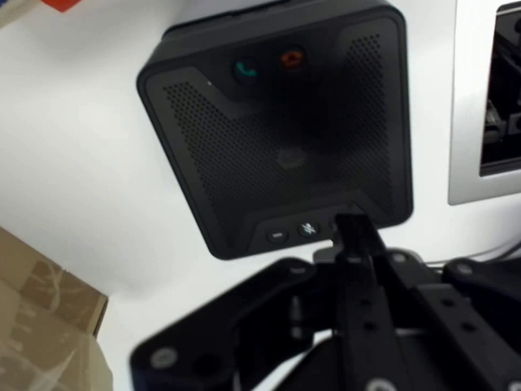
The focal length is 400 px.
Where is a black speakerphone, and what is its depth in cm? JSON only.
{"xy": [260, 146], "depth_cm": 18.6}
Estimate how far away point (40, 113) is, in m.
0.246
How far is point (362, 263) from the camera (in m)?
0.125
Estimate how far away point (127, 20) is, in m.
0.219
